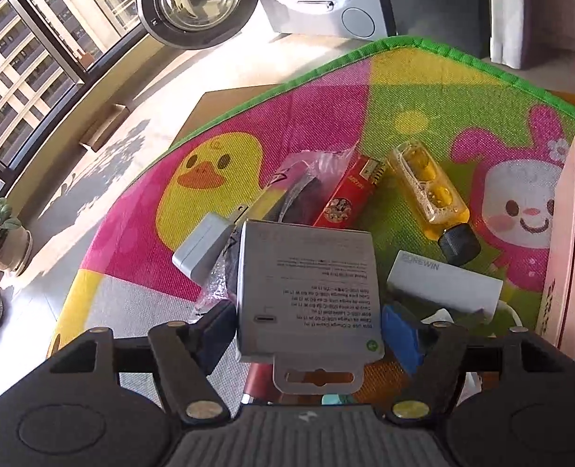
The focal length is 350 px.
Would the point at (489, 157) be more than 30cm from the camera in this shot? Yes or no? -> no
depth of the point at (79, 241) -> 125.7cm
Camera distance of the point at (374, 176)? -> 21.7cm
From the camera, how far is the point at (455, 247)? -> 16.6cm
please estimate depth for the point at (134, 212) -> 29.7cm
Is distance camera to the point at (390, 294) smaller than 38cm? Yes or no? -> yes
